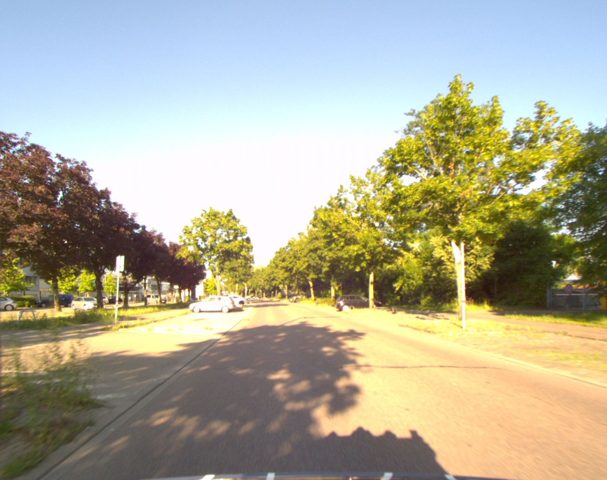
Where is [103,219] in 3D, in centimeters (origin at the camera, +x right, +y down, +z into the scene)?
(-1757, -177, 2936)

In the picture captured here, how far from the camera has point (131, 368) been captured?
7.39 m

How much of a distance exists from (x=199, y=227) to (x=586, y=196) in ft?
91.7

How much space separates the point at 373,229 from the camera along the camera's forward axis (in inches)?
1050

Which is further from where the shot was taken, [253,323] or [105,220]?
[105,220]

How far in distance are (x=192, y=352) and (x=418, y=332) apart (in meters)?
9.40

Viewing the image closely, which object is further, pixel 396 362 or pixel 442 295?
pixel 442 295

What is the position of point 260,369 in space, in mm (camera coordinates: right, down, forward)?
(-1003, 2905, 7399)

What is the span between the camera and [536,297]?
26.4 m

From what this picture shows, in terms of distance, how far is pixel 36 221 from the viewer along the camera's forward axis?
19.4 metres

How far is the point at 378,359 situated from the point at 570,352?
5.38 meters

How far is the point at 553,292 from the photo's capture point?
1013 inches

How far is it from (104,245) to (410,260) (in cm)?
2890

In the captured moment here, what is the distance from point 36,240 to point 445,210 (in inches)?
823

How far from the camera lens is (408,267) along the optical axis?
3513cm

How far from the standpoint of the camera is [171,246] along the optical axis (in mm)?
55845

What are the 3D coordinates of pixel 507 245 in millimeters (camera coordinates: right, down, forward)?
(16249, 725, 30081)

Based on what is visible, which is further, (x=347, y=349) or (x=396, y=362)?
(x=347, y=349)

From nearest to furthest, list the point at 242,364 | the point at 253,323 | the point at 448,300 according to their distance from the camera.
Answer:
the point at 242,364 → the point at 253,323 → the point at 448,300

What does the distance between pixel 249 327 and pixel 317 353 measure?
886 centimetres

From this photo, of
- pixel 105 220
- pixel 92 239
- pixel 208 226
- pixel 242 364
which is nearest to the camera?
pixel 242 364

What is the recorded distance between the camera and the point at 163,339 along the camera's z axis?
12.1m

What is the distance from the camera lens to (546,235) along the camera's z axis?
93.7 ft
